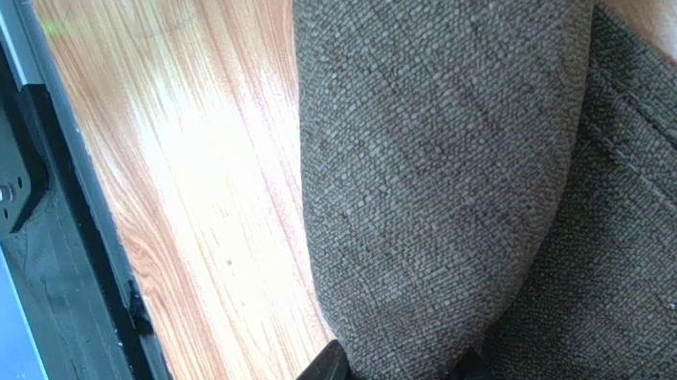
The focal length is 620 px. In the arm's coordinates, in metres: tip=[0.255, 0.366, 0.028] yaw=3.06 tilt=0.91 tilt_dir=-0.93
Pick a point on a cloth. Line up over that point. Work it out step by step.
Cloth: pixel (468, 193)
Where the gripper would land: (434, 338)
Gap right in the picture ~ 0.033 m
Gap up in the picture ~ 0.043 m
Picture right, in the arm's axes = (cos(yaw), sin(yaw)) = (cos(3.06), sin(3.06)) = (-0.997, 0.082)
Picture up, in the arm's axes = (-sin(yaw), cos(yaw)) = (-0.082, -0.997)
Move = gap right * picture right + gap up * picture up = 0.033 * (-0.997, 0.082) + 0.043 * (-0.082, -0.997) = (-0.036, -0.040) m
Target = tip + move = (0.255, 0.366) + (-0.036, -0.040) = (0.219, 0.326) m
Length of the move = sqrt((-0.036)**2 + (-0.040)**2) = 0.054 m
Lined up before the move (within 0.02 m)? 0.054 >= 0.02, so no
